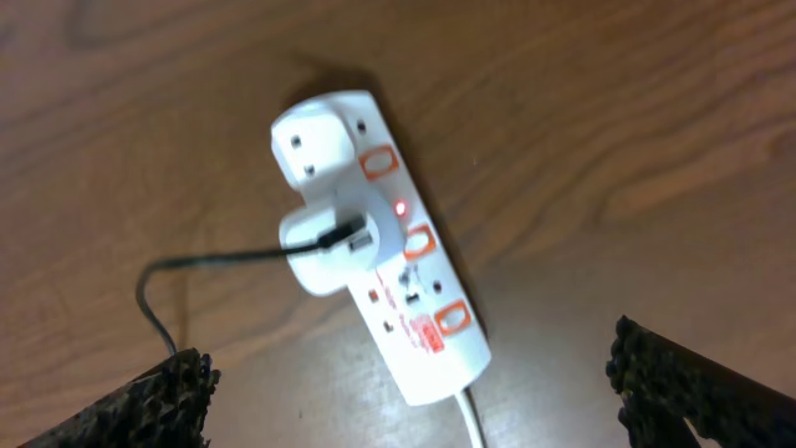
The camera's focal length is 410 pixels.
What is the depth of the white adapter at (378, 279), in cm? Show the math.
Real size ≈ 21.0 cm
Opposite edges: (296, 105), (436, 400)
Size in pixels = √((436 - 296)² + (400 - 105)²) = 327 px
Depth = focal length · real size / size in pixels = 410 · 21.0 / 327 = 26.3 cm
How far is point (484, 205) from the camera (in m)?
0.27
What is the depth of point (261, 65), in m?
0.27
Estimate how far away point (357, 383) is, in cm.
30.1
